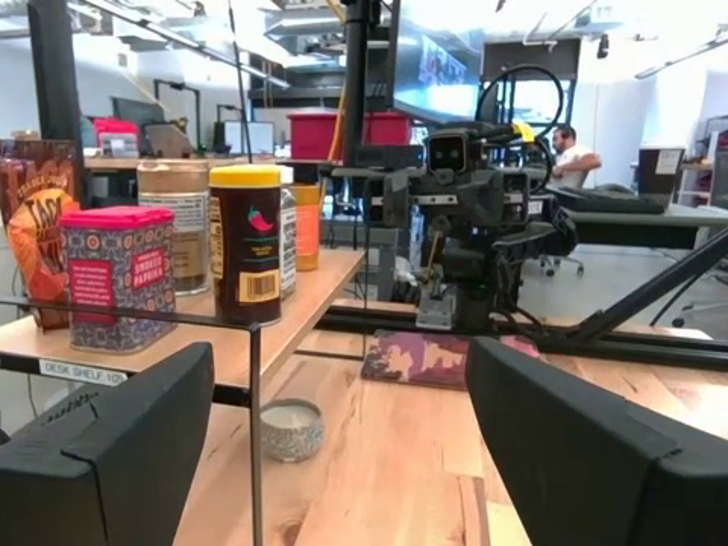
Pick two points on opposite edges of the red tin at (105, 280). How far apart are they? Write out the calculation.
Physical size ≈ 6.1 cm
Endpoints: (69, 282), (172, 278)
Apparent size = √((172 − 69)² + (282 − 278)²) = 103 px
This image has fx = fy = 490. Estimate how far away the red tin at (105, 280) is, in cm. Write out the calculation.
Depth = focal length × physical size ÷ apparent size = 490 × 6.1 ÷ 103 = 29.0 cm
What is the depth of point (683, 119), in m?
4.768
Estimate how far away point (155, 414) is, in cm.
7.5
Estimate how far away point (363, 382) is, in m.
0.587
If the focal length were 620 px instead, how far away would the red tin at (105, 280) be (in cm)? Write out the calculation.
Depth = focal length × physical size ÷ apparent size = 620 × 6.1 ÷ 103 = 36.7 cm
